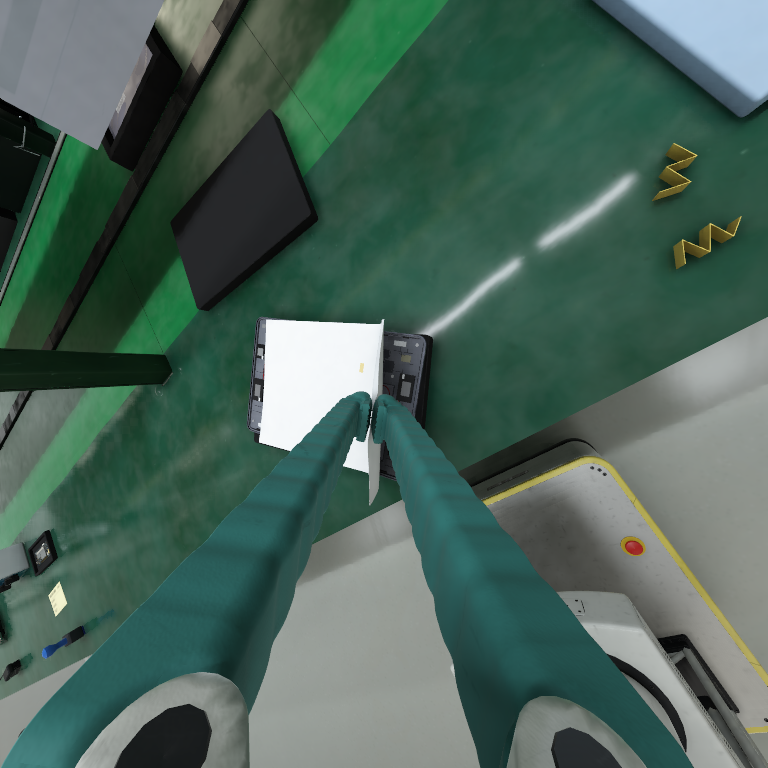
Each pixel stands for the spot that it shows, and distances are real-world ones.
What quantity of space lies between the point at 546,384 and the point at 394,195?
31.9 centimetres

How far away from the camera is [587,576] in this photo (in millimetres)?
720

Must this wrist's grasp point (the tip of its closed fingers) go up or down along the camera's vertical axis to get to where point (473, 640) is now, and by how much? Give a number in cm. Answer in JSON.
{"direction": "down", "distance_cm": 2.6}

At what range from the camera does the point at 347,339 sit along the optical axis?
394 mm

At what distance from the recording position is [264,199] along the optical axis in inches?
17.88

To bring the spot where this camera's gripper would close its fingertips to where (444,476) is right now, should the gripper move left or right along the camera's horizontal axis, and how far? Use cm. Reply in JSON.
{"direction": "right", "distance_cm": 4.2}

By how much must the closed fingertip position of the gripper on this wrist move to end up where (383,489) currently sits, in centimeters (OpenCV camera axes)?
(1.3, 12.2, 11.2)

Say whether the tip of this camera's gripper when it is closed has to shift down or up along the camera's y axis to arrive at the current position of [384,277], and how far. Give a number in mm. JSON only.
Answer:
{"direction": "up", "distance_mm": 186}

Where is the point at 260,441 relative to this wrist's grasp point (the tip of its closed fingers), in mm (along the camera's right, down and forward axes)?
(-195, 62, 168)

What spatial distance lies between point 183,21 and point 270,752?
311.0 cm

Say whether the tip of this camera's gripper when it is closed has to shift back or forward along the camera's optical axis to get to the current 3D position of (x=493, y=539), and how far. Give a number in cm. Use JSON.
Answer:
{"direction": "back", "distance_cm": 21.3}

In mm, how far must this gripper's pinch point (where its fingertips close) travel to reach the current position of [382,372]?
66

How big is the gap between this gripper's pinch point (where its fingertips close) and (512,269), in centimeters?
23.8

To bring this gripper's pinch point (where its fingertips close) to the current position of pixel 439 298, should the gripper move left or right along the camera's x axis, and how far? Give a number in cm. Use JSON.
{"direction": "right", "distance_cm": 8.6}

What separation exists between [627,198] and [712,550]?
113.5 centimetres

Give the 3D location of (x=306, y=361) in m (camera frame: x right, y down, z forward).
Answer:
(-0.118, -0.034, 0.426)

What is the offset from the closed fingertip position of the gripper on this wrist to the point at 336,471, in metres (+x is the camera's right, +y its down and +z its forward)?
(-0.014, 0.015, -0.142)

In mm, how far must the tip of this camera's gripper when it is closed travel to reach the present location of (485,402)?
148

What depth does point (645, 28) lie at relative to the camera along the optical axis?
0.862 ft

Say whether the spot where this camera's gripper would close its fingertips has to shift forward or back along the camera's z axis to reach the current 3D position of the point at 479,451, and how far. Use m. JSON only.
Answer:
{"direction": "forward", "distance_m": 0.053}
